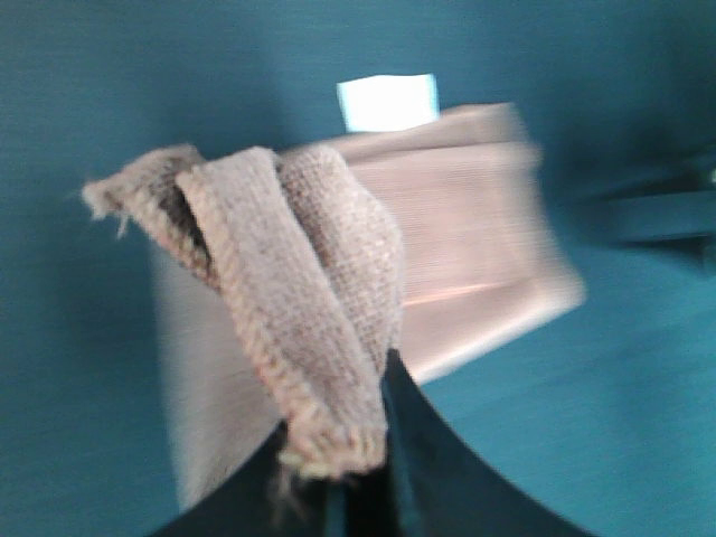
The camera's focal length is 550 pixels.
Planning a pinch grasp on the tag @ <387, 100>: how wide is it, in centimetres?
3.0 cm.
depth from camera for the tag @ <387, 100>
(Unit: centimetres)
29.5 cm.
